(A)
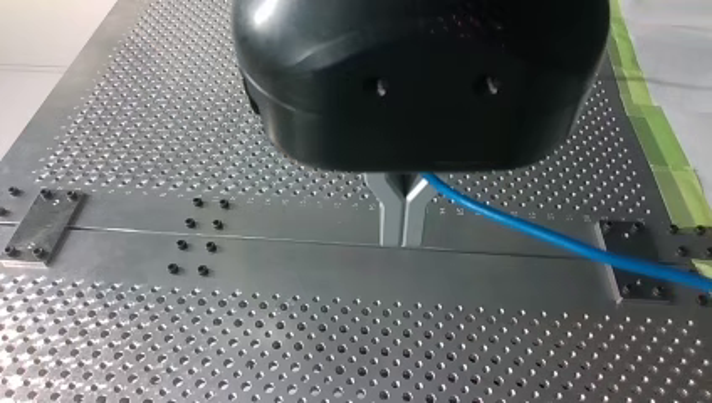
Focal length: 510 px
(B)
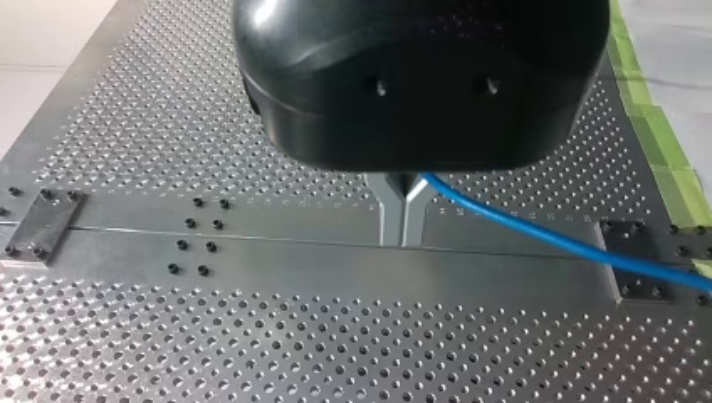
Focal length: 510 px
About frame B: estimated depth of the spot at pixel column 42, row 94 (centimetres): 177.1
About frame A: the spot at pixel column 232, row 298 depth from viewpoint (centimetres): 50.0
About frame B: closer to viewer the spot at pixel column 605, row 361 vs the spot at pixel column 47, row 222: spot at pixel column 605, row 361
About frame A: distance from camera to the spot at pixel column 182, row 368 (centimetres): 45.3
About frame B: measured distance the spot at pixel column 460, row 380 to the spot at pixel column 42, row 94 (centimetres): 186.7
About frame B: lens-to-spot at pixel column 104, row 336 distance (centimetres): 47.6
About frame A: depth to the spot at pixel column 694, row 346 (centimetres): 47.2
